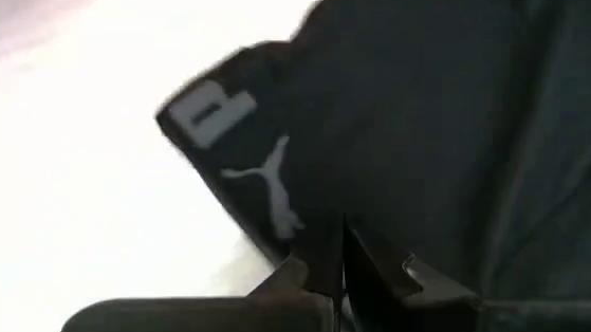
Q: How far from the camera would you say point [527, 257] is? [cm]
A: 14.0 cm.
Q: Tell me the distance from the camera to point [312, 92]. [cm]
A: 13.7 cm.
Q: What depth does the camera see point [518, 281] at? [cm]
A: 13.7 cm.
Q: Can you tell if point [484, 157] is more than 30 cm away from the camera?
A: Nope.
